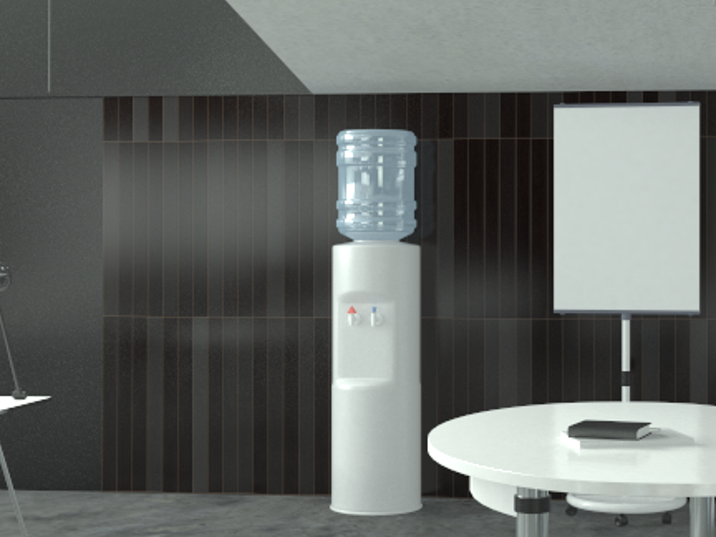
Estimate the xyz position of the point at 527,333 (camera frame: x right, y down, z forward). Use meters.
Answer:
(0.82, 0.32, 7.09)

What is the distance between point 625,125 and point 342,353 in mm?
1680

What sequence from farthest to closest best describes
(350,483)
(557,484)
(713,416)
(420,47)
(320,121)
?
(320,121), (350,483), (420,47), (713,416), (557,484)

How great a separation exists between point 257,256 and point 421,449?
1.25m

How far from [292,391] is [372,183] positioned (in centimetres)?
121

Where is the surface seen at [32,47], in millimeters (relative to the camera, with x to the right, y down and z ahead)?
(-1625, -1114, 7588)

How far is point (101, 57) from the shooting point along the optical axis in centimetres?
752

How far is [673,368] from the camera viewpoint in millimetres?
6954

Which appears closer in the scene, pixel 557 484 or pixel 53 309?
pixel 557 484

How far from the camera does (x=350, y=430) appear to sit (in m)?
6.81

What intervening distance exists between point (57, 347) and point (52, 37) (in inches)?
61.3

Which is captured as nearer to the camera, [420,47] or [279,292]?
[420,47]

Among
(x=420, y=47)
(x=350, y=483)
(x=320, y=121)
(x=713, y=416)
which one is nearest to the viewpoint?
(x=713, y=416)

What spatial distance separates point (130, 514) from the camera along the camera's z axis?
6937 millimetres

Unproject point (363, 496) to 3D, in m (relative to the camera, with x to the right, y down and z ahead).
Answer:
(0.03, 1.04, 6.80)

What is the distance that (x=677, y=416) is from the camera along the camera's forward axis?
4.26 meters

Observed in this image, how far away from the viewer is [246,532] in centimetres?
646

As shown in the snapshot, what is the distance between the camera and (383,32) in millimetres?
6212

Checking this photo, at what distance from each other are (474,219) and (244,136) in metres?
1.22

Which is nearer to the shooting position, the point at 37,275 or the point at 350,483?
the point at 350,483

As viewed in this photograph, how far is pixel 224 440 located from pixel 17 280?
1330 millimetres

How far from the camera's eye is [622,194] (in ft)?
21.6

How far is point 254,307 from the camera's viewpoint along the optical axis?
737 cm
